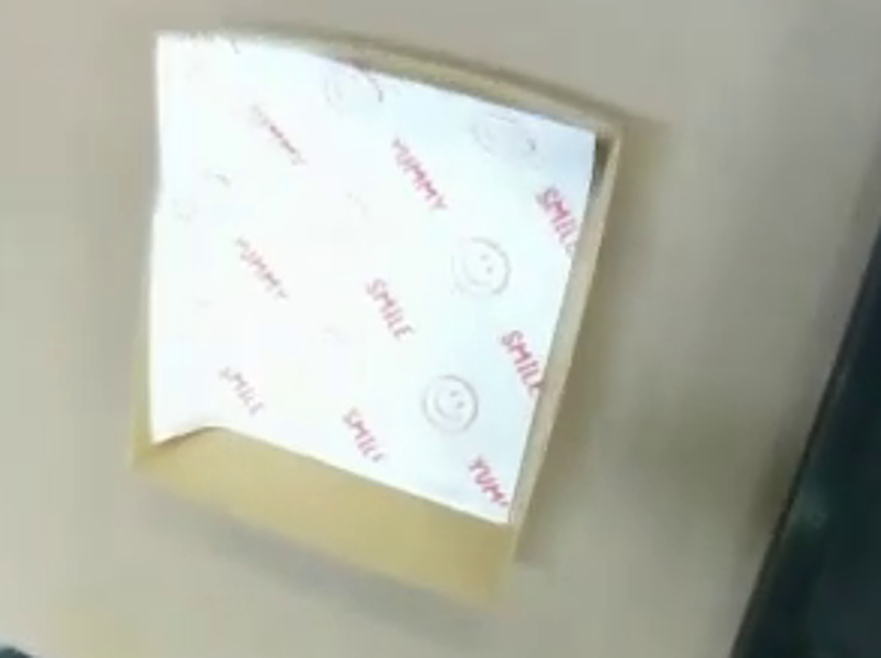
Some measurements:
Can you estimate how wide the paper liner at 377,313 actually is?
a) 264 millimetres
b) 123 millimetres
b
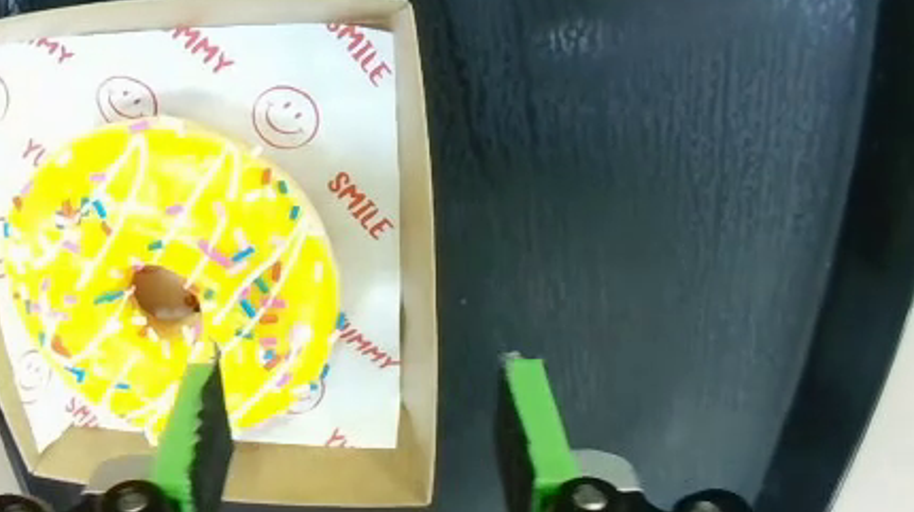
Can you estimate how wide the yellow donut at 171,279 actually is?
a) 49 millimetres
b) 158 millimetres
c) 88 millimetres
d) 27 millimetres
c
